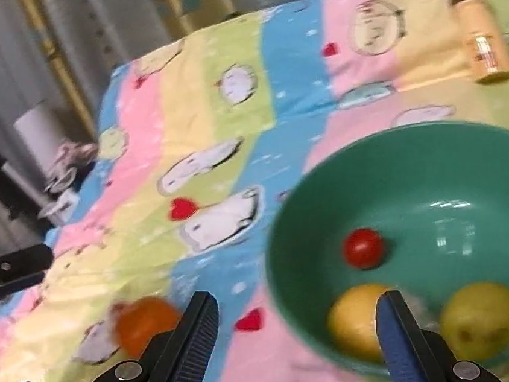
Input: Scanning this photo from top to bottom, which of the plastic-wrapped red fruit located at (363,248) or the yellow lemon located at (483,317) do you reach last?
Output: The yellow lemon.
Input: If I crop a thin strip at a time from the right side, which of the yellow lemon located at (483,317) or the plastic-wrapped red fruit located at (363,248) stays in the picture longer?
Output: The plastic-wrapped red fruit.
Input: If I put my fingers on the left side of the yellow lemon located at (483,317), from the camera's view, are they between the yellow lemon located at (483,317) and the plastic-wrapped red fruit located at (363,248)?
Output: Yes.
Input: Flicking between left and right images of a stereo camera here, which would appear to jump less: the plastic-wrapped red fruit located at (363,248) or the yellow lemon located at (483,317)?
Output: The plastic-wrapped red fruit.
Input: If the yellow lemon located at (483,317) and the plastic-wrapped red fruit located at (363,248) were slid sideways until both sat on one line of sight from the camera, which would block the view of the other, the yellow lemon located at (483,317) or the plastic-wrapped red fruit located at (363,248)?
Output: The yellow lemon.
